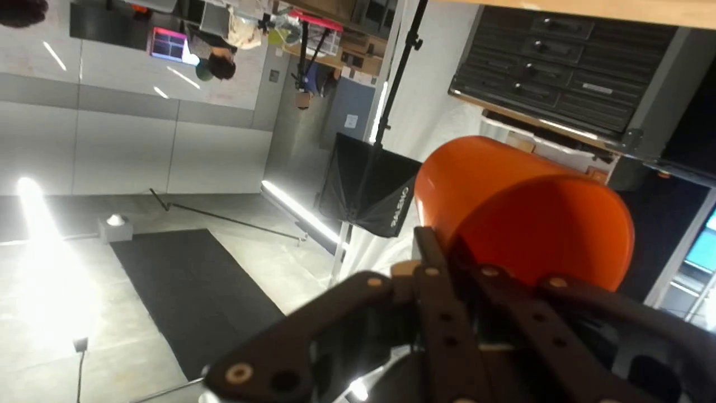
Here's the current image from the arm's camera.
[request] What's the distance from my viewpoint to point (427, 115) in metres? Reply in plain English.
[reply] The distance from the camera to point (427, 115) is 2.03 metres.
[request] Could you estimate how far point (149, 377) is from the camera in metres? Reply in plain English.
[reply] Measured from the camera, point (149, 377) is 3.18 metres away.
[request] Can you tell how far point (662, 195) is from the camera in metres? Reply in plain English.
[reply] The camera's distance to point (662, 195) comes out to 2.07 metres.
